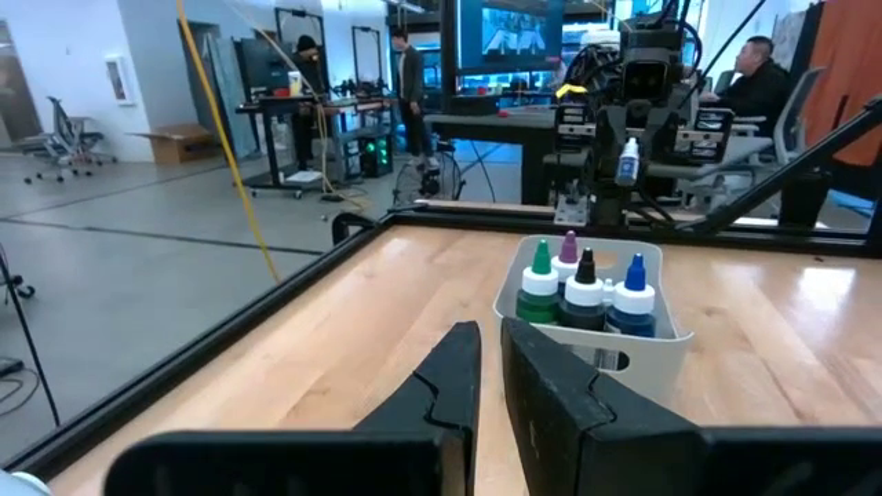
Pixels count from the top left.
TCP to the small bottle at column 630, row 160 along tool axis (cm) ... 34.4
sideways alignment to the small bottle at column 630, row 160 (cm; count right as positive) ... 17.0
